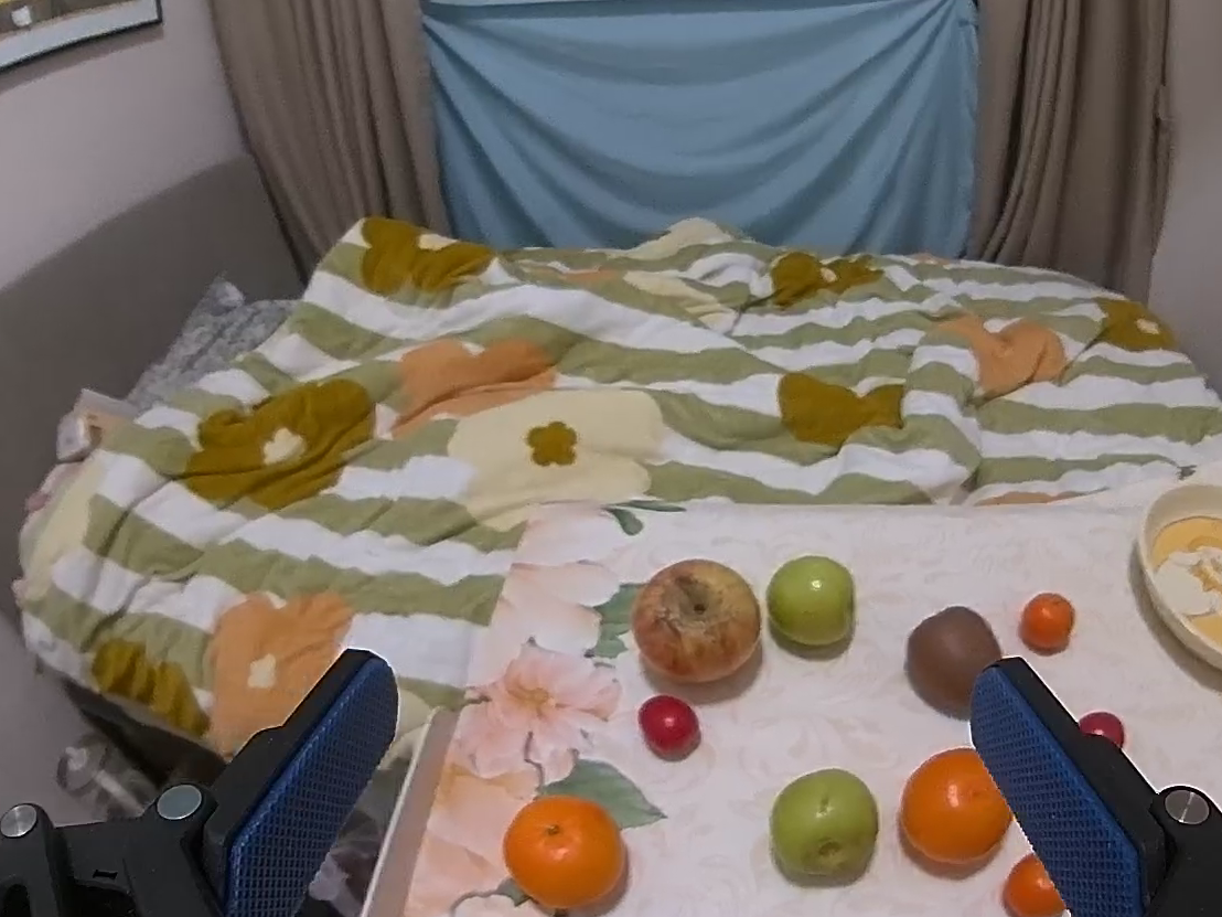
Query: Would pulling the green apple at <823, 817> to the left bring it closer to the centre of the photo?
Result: yes
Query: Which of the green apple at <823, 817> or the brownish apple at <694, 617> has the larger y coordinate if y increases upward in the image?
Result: the brownish apple
